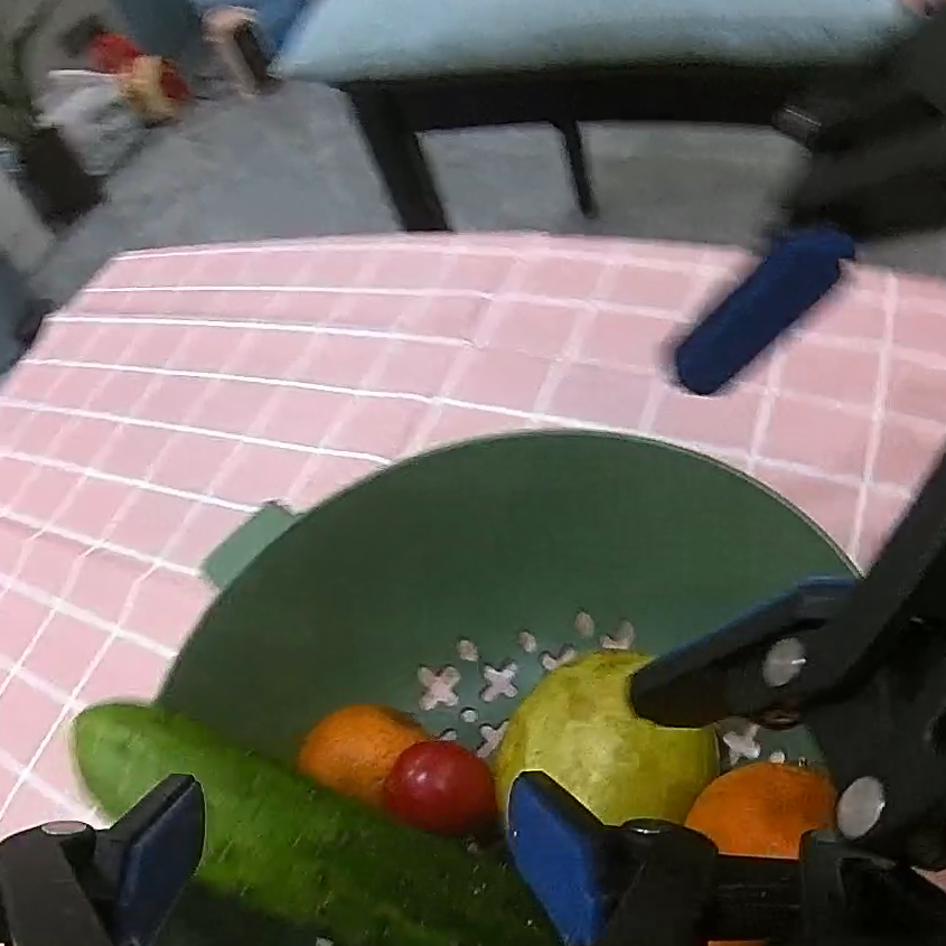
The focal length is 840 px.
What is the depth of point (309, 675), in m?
0.252
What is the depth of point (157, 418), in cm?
42.0
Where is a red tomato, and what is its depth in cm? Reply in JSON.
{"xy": [441, 792], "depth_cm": 19.9}
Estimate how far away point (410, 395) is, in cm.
35.5
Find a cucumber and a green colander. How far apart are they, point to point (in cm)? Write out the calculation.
Cucumber: at (422, 908), depth ≈ 17.2 cm
Green colander: at (441, 584), depth ≈ 25.3 cm
Gap in the image plane ≈ 7.1 cm
Depth gap = 25.3 - 17.2 = 8.1 cm
Total distance = √(gap in the image plane² + depth gap²) = √(7.1² + 8.1²) = 10.8 cm
